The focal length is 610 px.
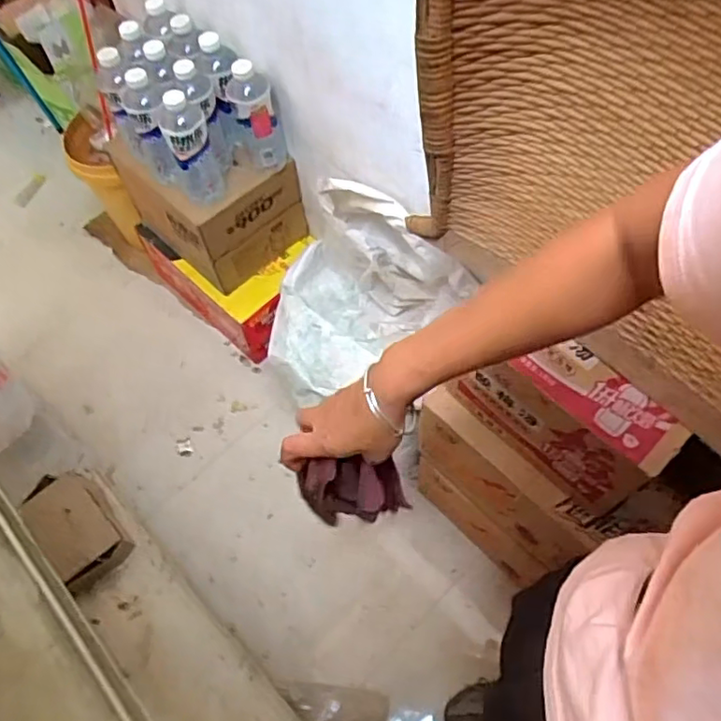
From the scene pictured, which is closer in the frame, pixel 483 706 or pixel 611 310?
pixel 611 310

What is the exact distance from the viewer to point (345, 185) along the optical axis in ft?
3.809

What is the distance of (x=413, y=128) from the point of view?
1.007 metres

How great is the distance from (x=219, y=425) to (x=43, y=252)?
0.888m

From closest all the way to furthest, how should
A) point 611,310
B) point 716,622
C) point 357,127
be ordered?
point 716,622, point 611,310, point 357,127

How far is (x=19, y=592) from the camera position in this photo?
71.1 centimetres

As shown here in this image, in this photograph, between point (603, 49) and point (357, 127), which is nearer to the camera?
point (603, 49)

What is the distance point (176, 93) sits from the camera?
1.124 metres

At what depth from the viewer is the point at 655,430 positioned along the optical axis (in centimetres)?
76.3

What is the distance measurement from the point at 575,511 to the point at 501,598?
460 mm

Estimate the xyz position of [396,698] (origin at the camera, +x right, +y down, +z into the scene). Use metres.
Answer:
(0.074, 0.689, 1.234)

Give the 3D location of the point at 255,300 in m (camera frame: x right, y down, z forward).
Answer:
(-0.254, -0.144, 1.491)

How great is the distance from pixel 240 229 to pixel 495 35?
0.856 metres

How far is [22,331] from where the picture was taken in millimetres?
1931

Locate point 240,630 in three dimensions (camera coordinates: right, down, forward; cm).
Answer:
(-26.2, 59.2, 132.9)

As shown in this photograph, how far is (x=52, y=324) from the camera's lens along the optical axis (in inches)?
77.06

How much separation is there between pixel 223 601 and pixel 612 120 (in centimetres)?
121.6

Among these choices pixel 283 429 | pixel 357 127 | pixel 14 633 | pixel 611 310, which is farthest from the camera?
pixel 283 429

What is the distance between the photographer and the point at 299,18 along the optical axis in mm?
1018

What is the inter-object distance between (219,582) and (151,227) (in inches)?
34.94

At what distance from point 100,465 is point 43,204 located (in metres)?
0.916

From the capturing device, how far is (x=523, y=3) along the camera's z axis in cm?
61.0

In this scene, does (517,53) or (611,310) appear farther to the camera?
(517,53)
